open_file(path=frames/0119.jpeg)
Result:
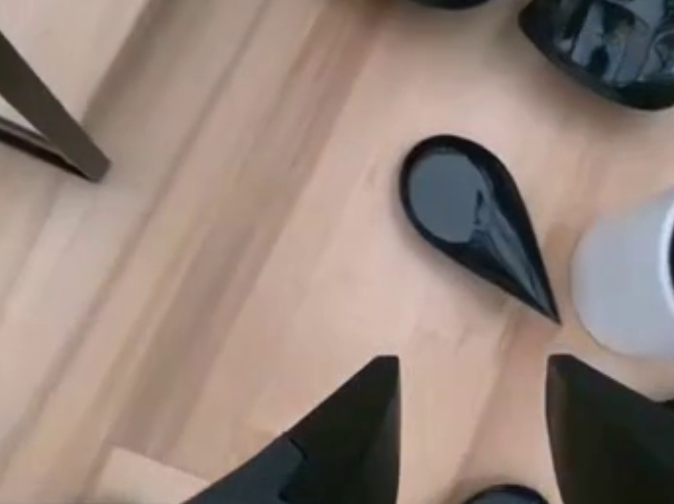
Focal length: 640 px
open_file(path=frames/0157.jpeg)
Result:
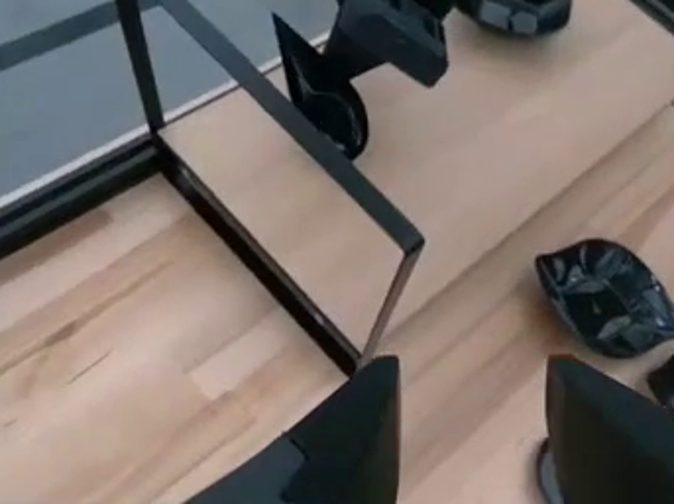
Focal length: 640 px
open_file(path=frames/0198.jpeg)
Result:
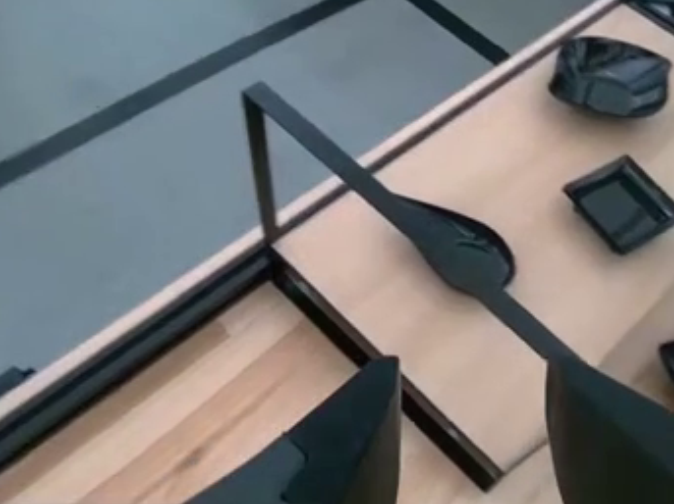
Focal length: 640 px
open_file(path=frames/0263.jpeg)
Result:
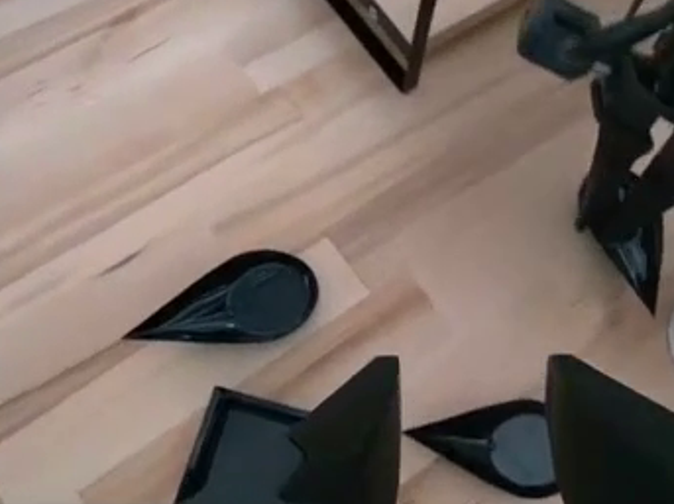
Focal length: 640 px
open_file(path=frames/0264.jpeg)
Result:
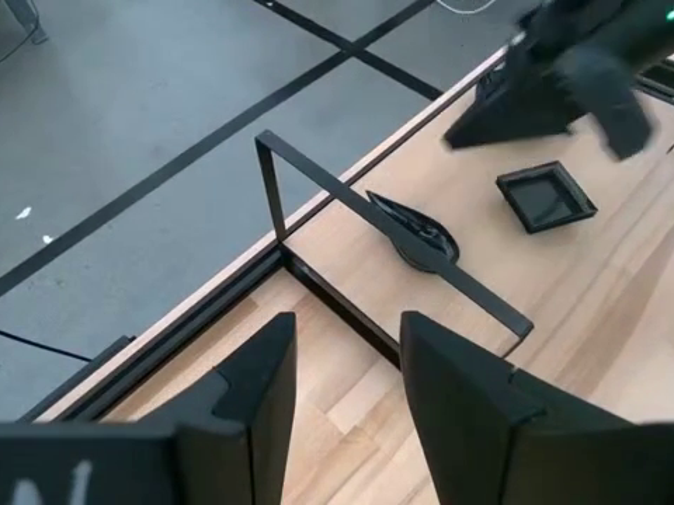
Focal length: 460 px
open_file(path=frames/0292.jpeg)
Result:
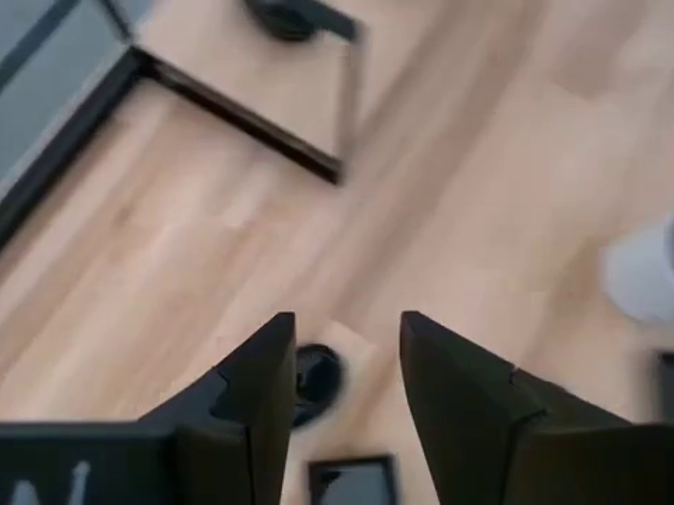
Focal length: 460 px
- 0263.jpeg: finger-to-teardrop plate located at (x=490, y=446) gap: 229 millimeters
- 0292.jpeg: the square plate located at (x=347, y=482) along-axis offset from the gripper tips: 139 millimeters
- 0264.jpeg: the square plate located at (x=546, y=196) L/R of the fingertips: right
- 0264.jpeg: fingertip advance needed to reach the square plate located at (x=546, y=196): 302 millimeters
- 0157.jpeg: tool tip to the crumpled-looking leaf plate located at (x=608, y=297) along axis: 305 millimeters
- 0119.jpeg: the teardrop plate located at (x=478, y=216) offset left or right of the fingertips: 15 millimeters right
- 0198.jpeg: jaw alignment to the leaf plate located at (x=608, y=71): 127 millimeters right; 40 millimeters up
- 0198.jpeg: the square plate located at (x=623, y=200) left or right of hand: right
